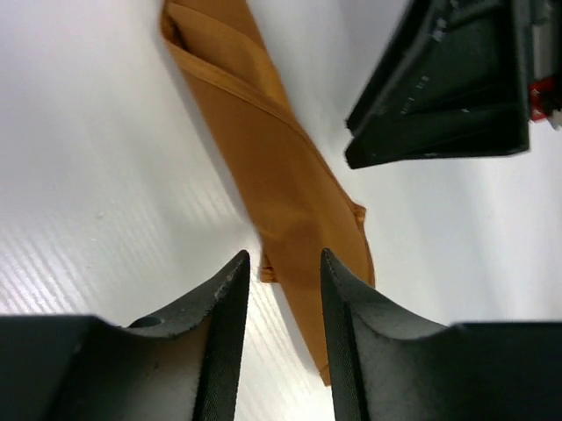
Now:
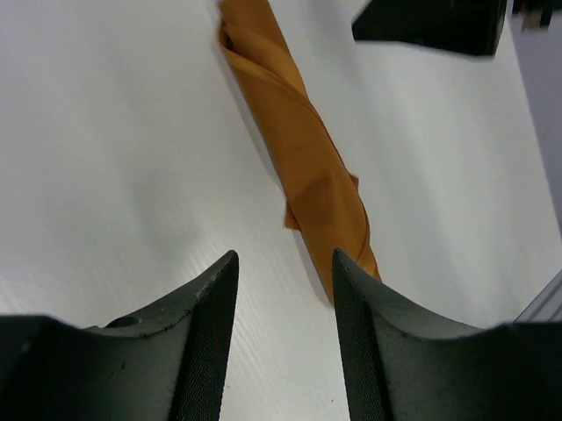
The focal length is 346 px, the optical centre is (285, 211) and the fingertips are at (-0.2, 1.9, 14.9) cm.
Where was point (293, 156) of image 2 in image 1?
[271, 191]
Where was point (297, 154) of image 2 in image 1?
[276, 189]
